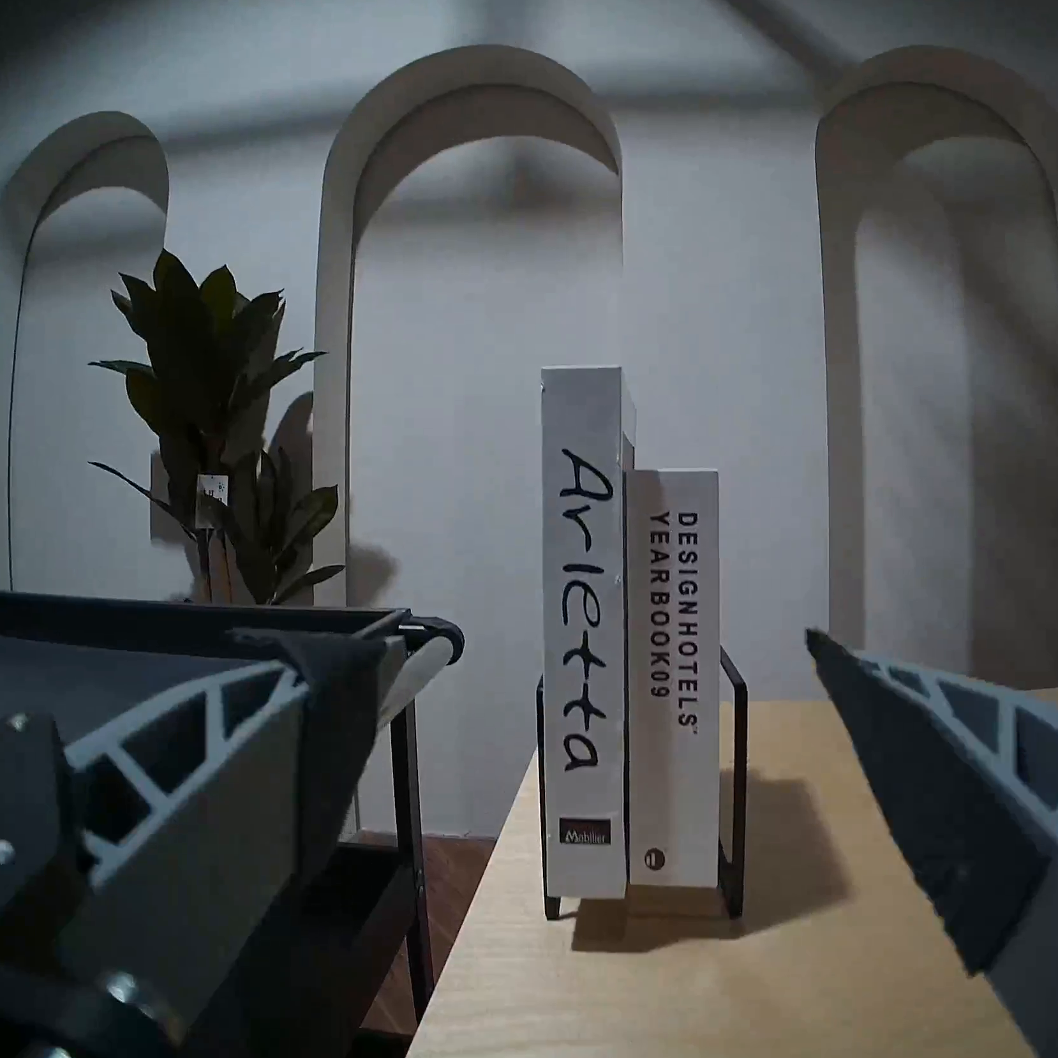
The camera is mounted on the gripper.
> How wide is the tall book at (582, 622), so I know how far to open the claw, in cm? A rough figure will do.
4 cm
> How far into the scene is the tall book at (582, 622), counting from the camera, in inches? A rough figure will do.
12 in
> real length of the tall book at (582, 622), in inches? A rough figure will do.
11 in
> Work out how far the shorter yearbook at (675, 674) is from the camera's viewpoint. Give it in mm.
310 mm
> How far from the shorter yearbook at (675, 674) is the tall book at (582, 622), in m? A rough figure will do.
0.05 m
